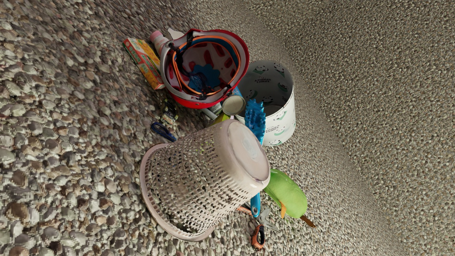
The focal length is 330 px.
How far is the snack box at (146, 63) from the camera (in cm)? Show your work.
Opposite edges: (129, 37), (163, 88)
Real size across the view ≈ 16.9 cm
Apparent size = √((163 - 129)² + (88 - 37)²) = 61 px
Depth = focal length × real size / apparent size = 330 × 16.9 / 61 = 91.4 cm
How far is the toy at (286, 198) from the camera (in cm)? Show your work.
Opposite edges: (273, 168), (311, 227)
Real size across the view ≈ 22.7 cm
Apparent size = √((311 - 273)² + (227 - 168)²) = 70 px
Depth = focal length × real size / apparent size = 330 × 22.7 / 70 = 107.0 cm
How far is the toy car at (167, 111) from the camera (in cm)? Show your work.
Opposite edges: (167, 99), (167, 124)
Real size across the view ≈ 6.4 cm
Apparent size = 124 - 99 = 25 px
Depth = focal length × real size / apparent size = 330 × 6.4 / 25 = 84.5 cm
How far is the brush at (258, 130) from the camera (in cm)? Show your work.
Opposite edges: (255, 99), (255, 217)
Real size across the view ≈ 32.7 cm
Apparent size = 217 - 99 = 118 px
Depth = focal length × real size / apparent size = 330 × 32.7 / 118 = 91.4 cm
